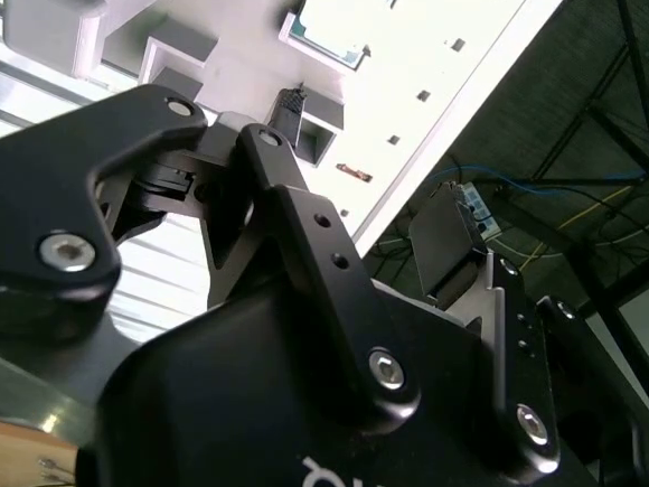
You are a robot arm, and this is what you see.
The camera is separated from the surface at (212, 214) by 11.1 cm.
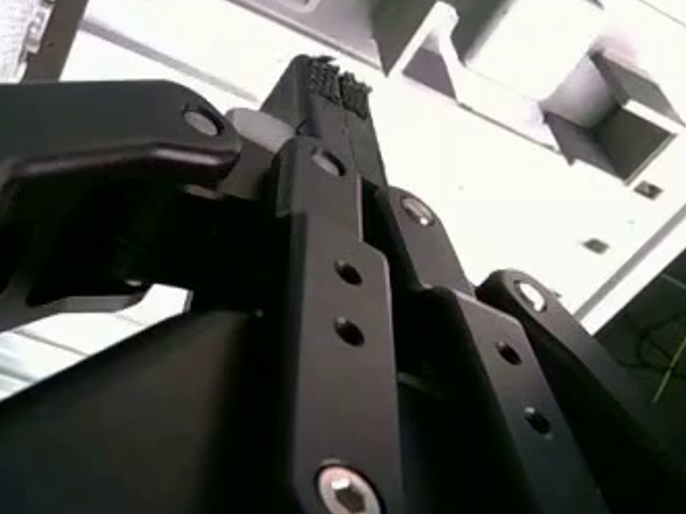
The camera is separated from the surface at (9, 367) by 47.5 cm.
